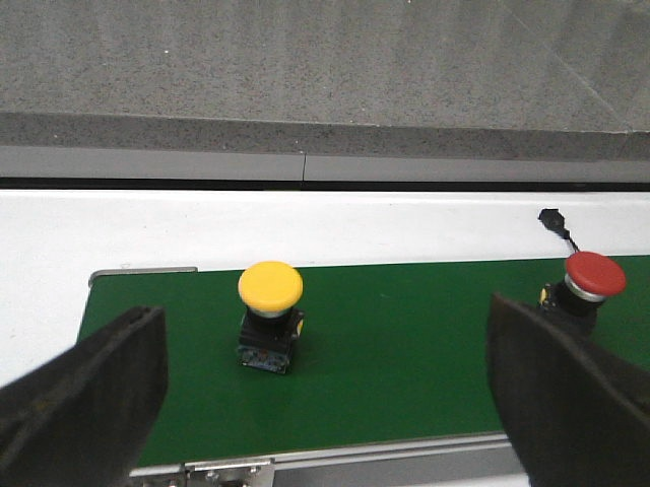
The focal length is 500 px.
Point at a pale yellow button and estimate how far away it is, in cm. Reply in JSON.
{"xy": [269, 284], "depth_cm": 29.0}
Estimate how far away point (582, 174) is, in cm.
63.4
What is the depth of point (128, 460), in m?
0.088
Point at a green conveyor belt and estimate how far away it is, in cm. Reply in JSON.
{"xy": [389, 365], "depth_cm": 34.7}
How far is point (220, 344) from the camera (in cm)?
34.7
